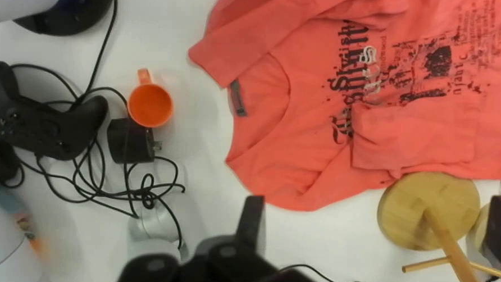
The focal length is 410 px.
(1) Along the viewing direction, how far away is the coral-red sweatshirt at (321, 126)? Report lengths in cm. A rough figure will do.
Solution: 60 cm
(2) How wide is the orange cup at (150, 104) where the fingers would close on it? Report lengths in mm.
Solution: 57 mm
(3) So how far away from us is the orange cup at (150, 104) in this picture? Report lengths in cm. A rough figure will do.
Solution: 55 cm
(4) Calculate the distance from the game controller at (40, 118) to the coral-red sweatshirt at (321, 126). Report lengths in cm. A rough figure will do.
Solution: 38 cm
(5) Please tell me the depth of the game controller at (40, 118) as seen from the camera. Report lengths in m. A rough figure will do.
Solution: 0.54 m
